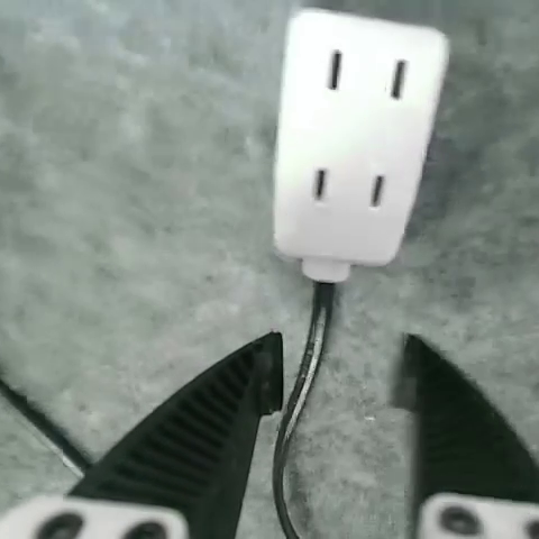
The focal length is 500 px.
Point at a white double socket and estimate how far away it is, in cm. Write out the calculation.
Position in the image: (356, 142)
Opposite edges: (276, 137), (424, 162)
Apparent span = √((424 − 276)² + (162 − 137)²) = 150 px
Actual span ≈ 3.0 cm
Distance from the camera = focal length × actual span / apparent span = 500 × 3.0 / 150 = 10.0 cm
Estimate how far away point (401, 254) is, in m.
0.131
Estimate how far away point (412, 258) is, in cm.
13.2
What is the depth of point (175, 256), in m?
0.133
